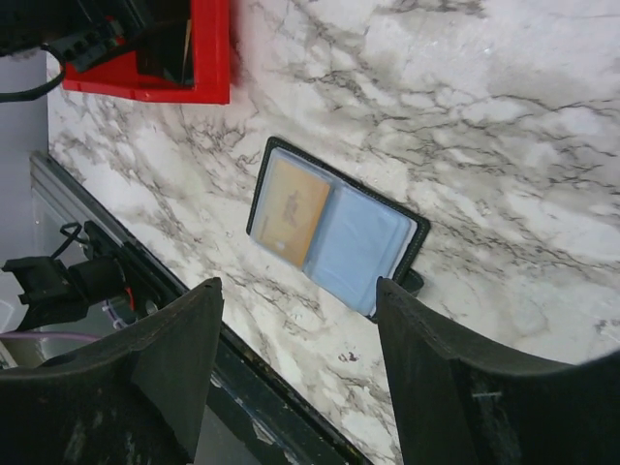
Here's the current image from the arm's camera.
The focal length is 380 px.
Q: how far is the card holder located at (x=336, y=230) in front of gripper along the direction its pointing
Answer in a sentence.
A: The card holder is 4.9 inches ahead.
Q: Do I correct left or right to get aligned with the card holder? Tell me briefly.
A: right
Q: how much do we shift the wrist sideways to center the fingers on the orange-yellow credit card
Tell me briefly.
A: Estimate: 0.3 inches to the left.
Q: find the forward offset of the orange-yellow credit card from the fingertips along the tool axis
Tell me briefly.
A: About 6.1 inches, forward only.
